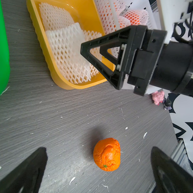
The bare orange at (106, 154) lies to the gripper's right.
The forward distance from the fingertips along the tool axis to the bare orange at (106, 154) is 3.4in.
